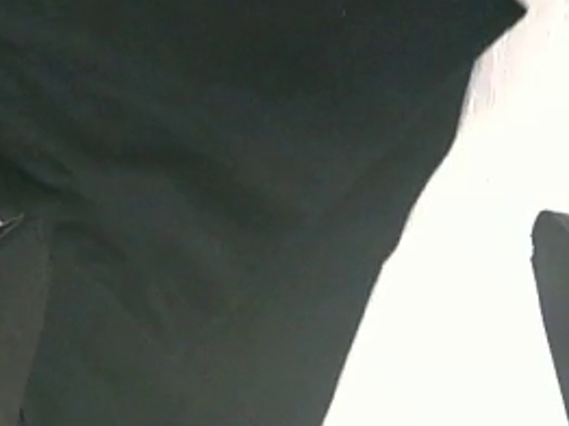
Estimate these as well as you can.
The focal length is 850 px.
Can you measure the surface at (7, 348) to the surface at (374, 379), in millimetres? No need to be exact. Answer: 156mm.
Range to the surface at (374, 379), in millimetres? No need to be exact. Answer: 266mm.
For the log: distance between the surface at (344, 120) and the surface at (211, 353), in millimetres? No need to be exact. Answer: 111mm.
